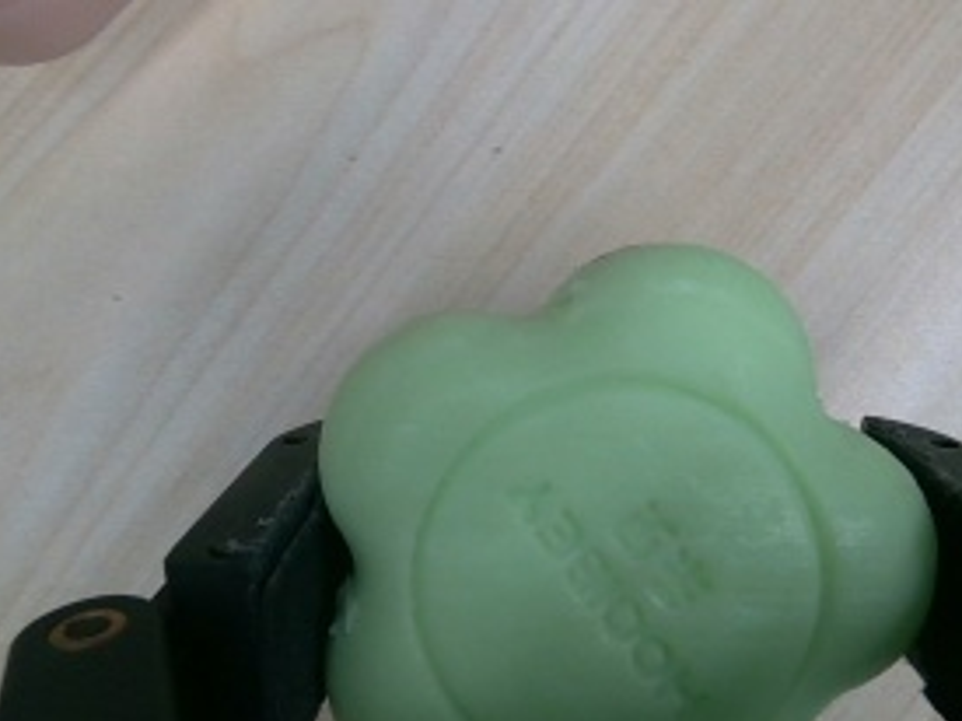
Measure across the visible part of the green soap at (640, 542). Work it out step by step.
Actual span ≈ 5.9 cm
Edge pixels: (348, 542), (932, 542)
Apparent span = 932 − 348 = 584 px
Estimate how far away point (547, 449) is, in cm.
6.9
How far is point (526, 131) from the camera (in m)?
0.13
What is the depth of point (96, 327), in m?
0.13
